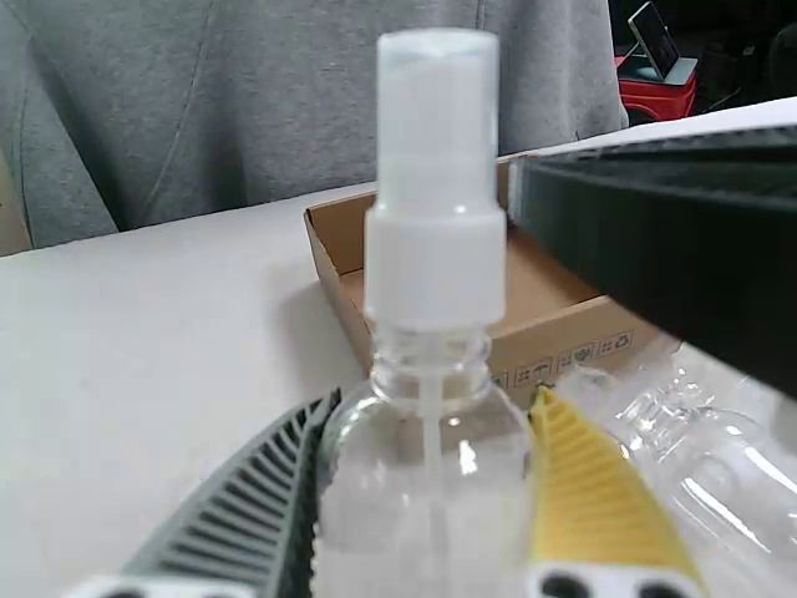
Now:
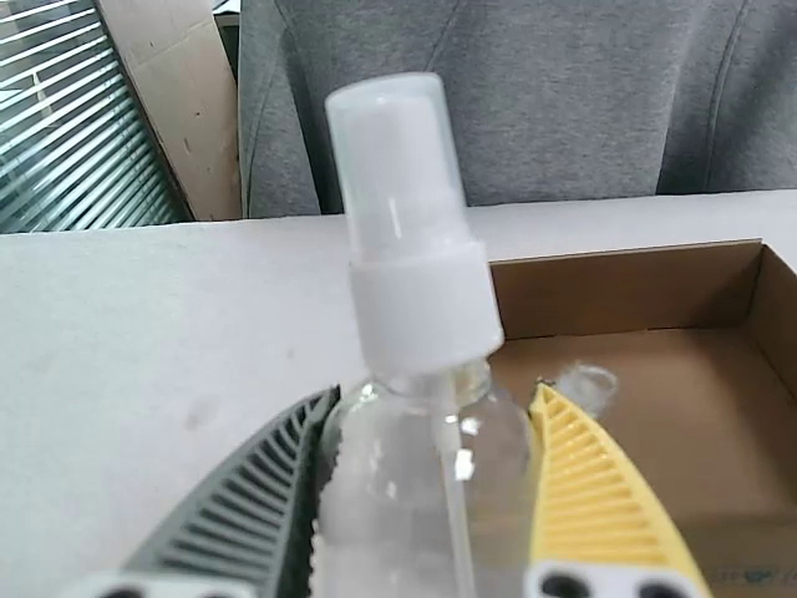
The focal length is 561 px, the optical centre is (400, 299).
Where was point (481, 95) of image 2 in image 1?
[256, 89]
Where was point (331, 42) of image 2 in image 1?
[86, 50]
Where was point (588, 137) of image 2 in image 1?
[369, 120]
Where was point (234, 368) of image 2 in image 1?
[21, 412]
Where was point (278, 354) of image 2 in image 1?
[71, 387]
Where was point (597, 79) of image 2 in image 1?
[364, 63]
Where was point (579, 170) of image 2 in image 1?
[368, 152]
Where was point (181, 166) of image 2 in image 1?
out of view
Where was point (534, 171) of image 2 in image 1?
[326, 158]
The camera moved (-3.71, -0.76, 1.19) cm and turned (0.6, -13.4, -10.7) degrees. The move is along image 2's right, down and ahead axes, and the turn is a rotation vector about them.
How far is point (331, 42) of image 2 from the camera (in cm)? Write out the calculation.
In image 1: (86, 50)
Lens distortion: small
Corrected for the turn = (86, 50) rotated by (-0.6, 13.4, 10.7) degrees = (286, 40)
Parallax in x = 286 - 331 = -45 px
Pixels from centre = 286 - 400 = -114 px
Depth = (focal length * move right - pixels from centre * move ahead) / parallax = (561 * (-3.71) - (-114) * 1.19) / (-45) = (-2081.31 - (-135.66)) / (-45) = -1945.65 / (-45) = 43.2 cm
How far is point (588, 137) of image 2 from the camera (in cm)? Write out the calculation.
In image 1: (369, 120)
Lens distortion: small
Corrected for the turn = (369, 120) rotated by (-0.6, 13.4, 10.7) degrees = (535, 132)
Parallax in x = 535 - 588 = -53 px
Pixels from centre = 535 - 400 = 135 px
Depth = (focal length * move right - pixels from centre * move ahead) / parallax = (561 * (-3.71) - 135 * 1.19) / (-53) = (-2081.31 - 160.65) / (-53) = -2241.96 / (-53) = 42.3 cm
